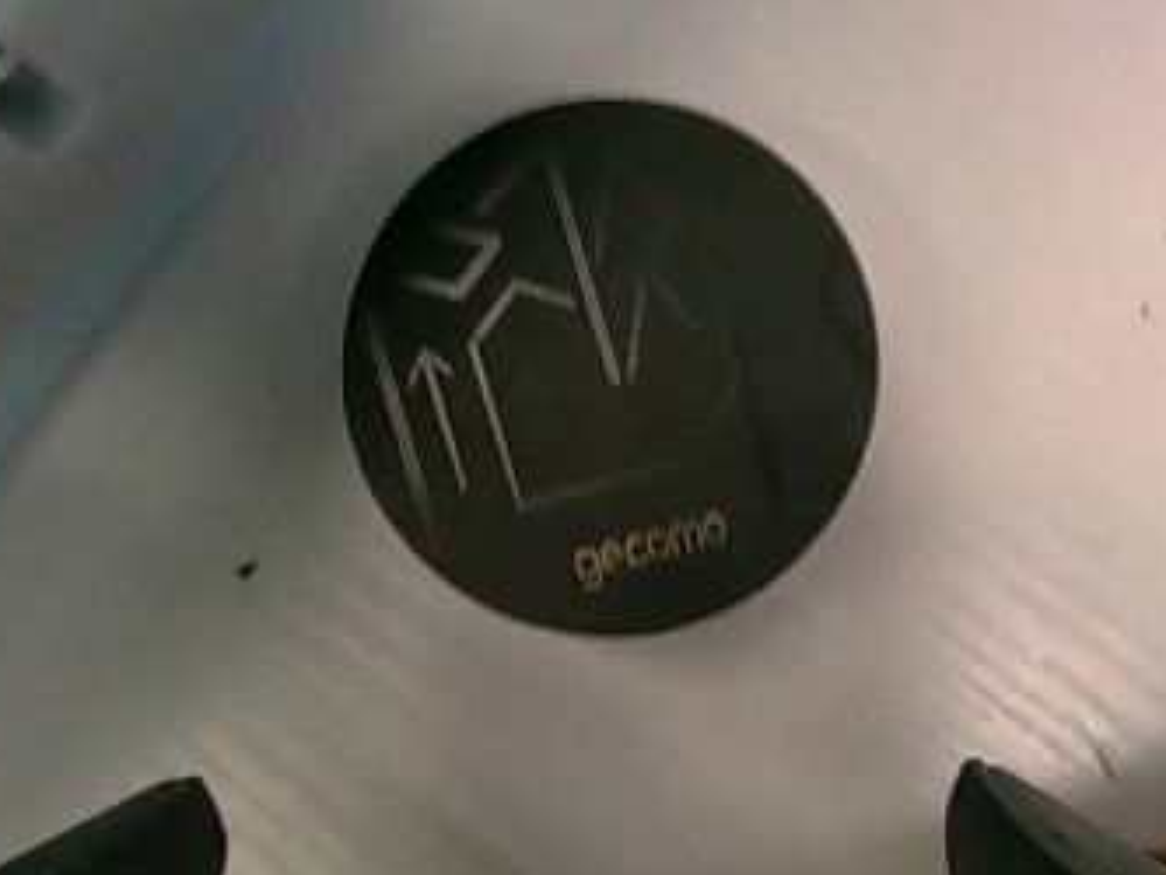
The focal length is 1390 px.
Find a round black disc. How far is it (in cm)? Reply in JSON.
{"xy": [611, 400], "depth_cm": 16.5}
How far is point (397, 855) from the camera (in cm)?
19.4
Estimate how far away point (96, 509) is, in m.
0.192
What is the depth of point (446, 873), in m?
0.194
